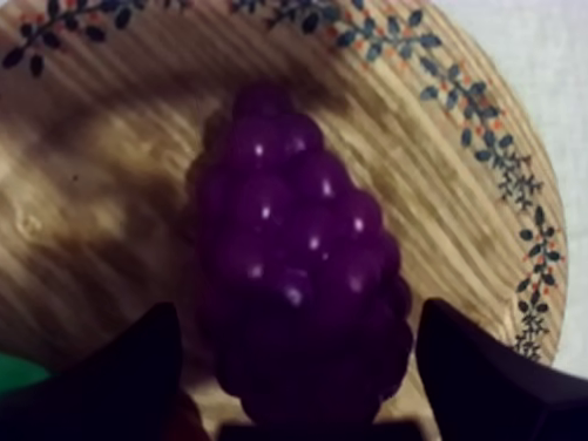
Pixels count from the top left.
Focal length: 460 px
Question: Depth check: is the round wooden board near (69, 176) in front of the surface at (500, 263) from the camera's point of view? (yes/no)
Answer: Yes

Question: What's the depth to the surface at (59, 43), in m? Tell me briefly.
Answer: The surface at (59, 43) sits 0.135 m from the camera.

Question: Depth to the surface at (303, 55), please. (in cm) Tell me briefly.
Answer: The distance between the lens and the surface at (303, 55) is 15.5 cm.

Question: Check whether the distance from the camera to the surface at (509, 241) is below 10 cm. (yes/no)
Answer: No

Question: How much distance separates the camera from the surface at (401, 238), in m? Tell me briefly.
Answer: From where the picture was taken, the surface at (401, 238) is about 0.180 m away.

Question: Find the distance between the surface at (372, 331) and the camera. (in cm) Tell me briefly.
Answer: In this image, the depth of the surface at (372, 331) is roughly 12.2 cm.

